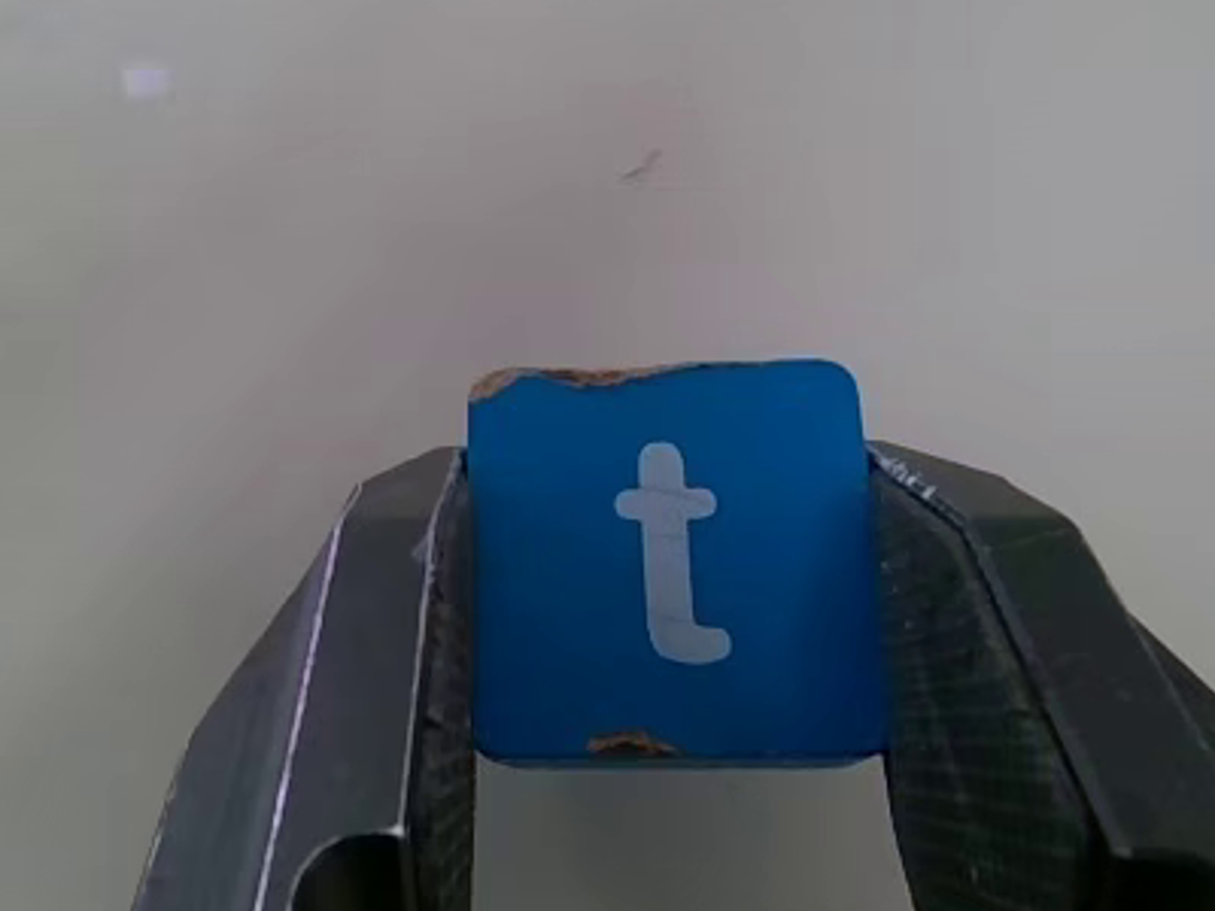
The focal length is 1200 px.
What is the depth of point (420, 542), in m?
0.08
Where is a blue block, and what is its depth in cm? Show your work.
Pixel: (672, 517)
Edges: (671, 368), (681, 756)
Size in the image = √((681 - 671)² + (756 - 368)²) = 388 px
Physical size ≈ 3.1 cm
Depth = focal length · physical size / size in the image = 1200 · 3.1 / 388 = 9.6 cm
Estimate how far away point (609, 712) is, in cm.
8.8
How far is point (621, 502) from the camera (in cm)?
9.5
